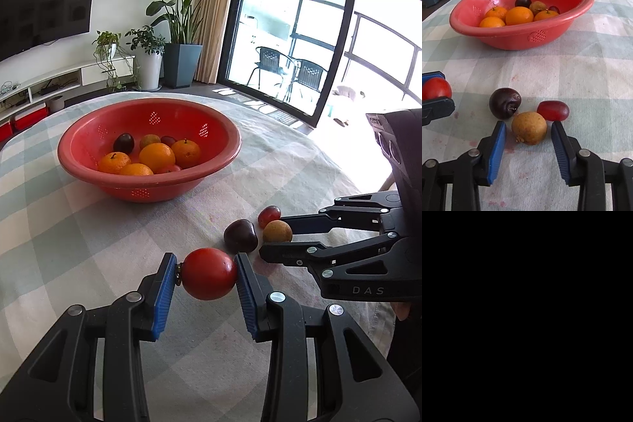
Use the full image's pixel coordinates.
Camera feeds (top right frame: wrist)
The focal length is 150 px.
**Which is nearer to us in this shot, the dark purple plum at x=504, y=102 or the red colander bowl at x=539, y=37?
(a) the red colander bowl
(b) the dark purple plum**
b

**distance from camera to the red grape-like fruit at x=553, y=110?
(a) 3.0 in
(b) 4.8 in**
b

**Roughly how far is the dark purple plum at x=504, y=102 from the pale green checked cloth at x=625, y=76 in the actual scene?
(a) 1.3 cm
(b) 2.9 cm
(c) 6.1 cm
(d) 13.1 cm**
d

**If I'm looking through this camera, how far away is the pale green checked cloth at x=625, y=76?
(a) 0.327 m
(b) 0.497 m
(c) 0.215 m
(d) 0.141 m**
d

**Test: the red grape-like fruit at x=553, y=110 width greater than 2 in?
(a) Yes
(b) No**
b

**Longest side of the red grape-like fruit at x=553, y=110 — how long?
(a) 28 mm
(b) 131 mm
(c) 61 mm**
a

